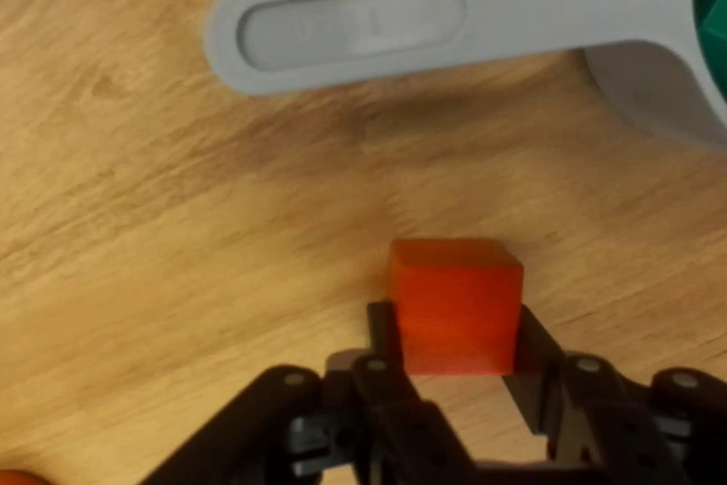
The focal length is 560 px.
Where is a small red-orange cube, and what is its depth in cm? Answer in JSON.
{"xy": [457, 311], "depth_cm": 15.0}
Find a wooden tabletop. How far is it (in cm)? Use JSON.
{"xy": [109, 227], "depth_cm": 16.4}
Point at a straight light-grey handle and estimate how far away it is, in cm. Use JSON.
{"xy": [344, 35], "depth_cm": 10.0}
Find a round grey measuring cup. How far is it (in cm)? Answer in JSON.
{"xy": [654, 90], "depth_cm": 12.1}
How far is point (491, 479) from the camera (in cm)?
9.1
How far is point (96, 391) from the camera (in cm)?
18.0
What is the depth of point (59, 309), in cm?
17.1
